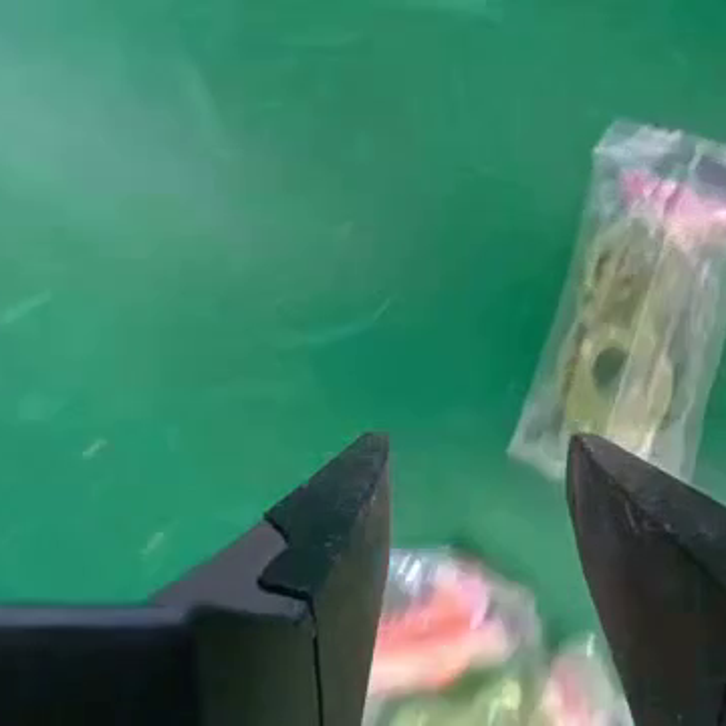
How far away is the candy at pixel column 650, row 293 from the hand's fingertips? I estimate 5.4 cm.
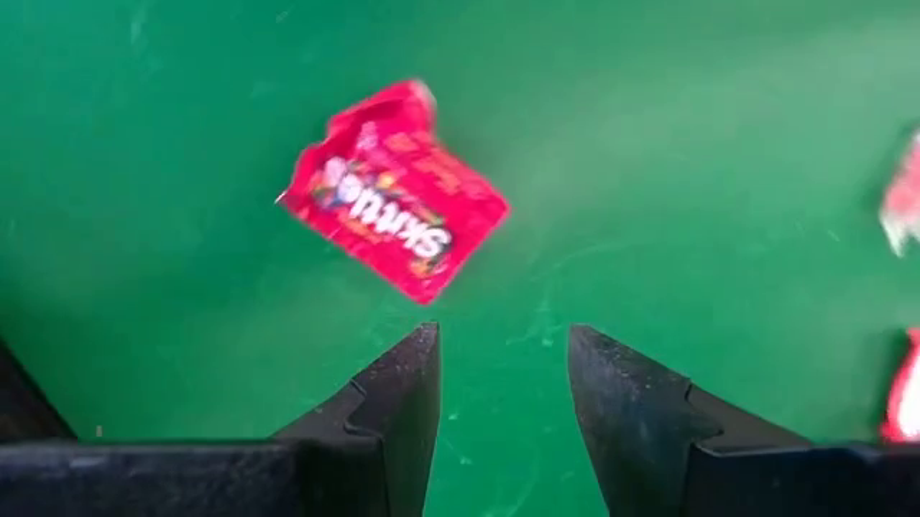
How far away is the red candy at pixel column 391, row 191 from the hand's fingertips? I estimate 9.8 cm.
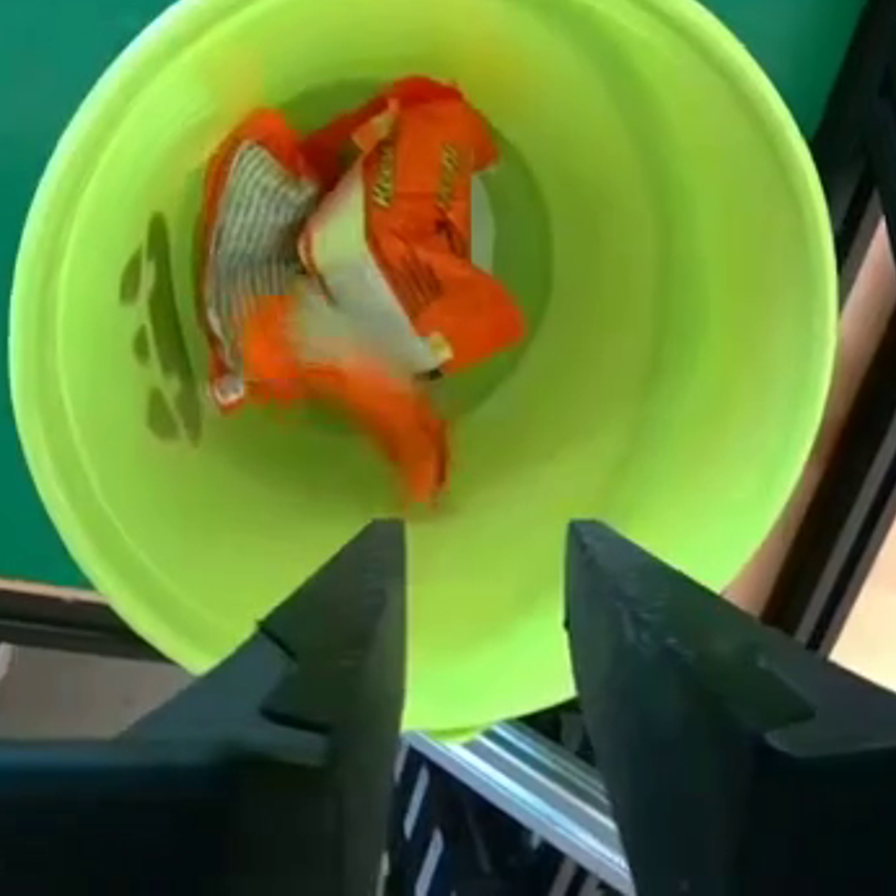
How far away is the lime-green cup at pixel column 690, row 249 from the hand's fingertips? I estimate 10.5 cm.
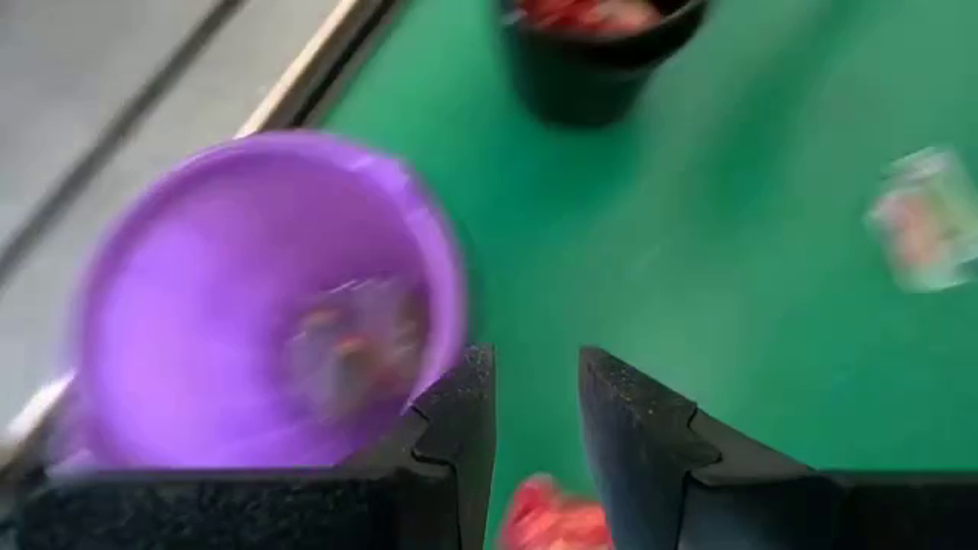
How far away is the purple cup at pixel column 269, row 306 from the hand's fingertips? I estimate 25.4 cm.
